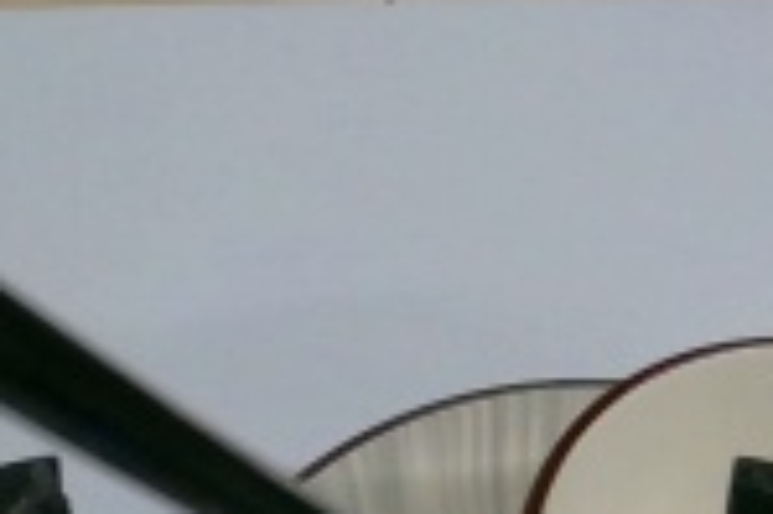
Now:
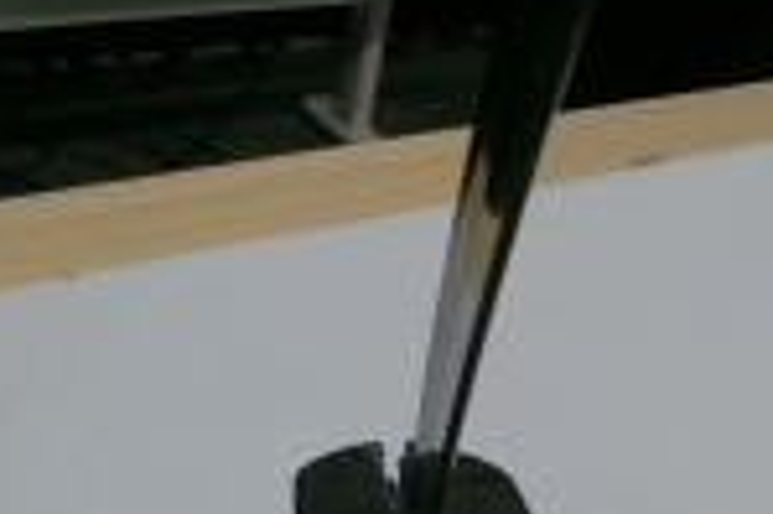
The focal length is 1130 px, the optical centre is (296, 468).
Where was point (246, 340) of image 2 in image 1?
[588, 96]
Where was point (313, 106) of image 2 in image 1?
out of view
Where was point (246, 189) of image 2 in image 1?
out of view
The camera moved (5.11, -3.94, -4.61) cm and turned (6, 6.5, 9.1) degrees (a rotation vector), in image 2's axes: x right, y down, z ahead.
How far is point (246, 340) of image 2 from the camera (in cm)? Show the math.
Match in image 1: (588, 96)
Lens distortion: small
With the camera's turn undone = (588, 96) rotated by (-6, -6.5, -9.1) degrees = (399, 200)
Shift in x = 399 − 246 = 153 px
Pixels from centre = 399 − 296 = 103 px
Depth = (focal length × move right − pixels from centre × move ahead) ÷ shift = (1130 × 5.11 − 103 × (-4.61)) ÷ 153 = (5774.3 − (-474.83)) ÷ 153 = 6249.13 ÷ 153 = 40.8 cm
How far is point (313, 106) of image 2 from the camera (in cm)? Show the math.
Match in image 1: out of view, so can't triangulate
Depth ≈ 206.5 cm
